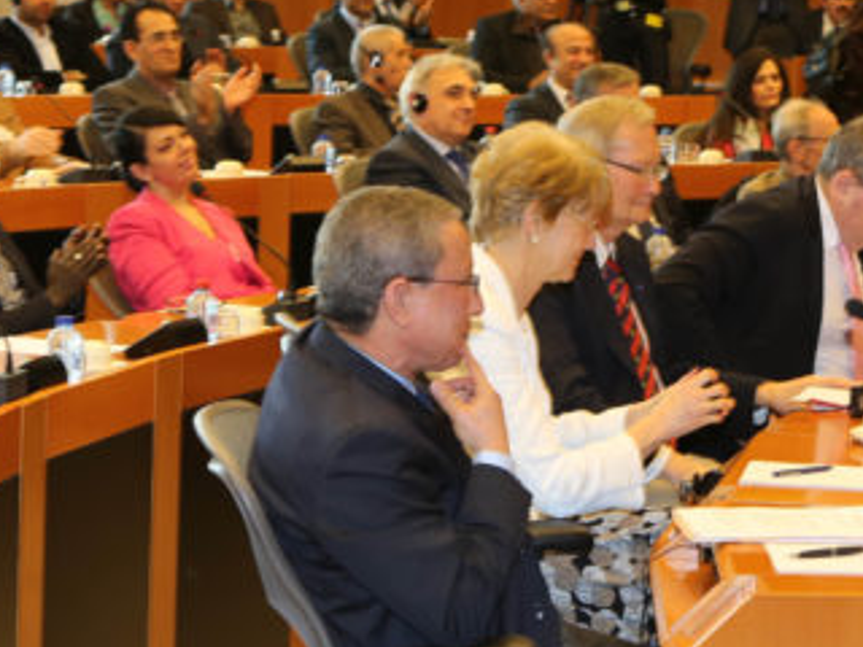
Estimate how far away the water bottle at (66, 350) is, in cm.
405.5
